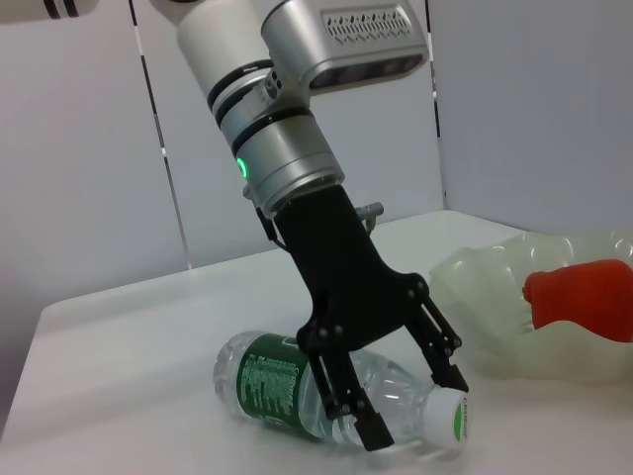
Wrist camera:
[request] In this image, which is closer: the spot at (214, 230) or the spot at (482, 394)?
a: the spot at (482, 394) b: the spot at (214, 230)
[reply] a
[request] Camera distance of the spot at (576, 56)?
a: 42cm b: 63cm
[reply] b
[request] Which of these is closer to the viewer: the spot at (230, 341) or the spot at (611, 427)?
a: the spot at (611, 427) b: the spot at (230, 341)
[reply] a
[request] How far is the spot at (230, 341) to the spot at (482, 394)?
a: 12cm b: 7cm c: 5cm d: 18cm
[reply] d
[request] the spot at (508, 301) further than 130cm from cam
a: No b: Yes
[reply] a
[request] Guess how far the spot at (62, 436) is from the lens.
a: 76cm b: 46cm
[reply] b
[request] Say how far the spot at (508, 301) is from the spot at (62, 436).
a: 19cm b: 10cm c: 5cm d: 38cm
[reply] d
